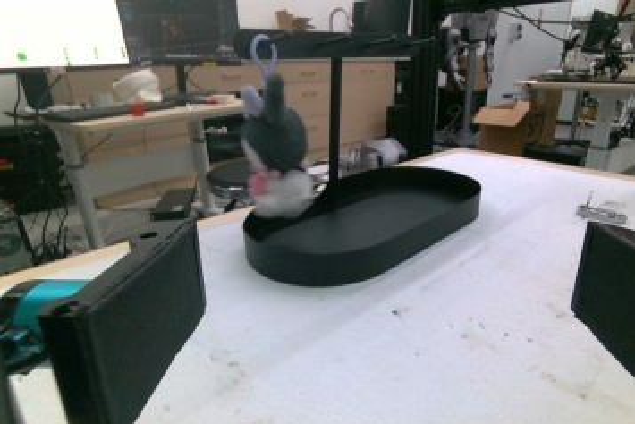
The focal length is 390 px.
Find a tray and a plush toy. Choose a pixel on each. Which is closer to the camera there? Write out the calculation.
Tray: pixel (383, 210), depth ~ 46.7 cm
Plush toy: pixel (274, 142), depth ~ 34.5 cm
Depths: 34.5 < 46.7
Answer: plush toy
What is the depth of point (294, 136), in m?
0.351
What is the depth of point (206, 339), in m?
0.254
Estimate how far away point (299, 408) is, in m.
0.202
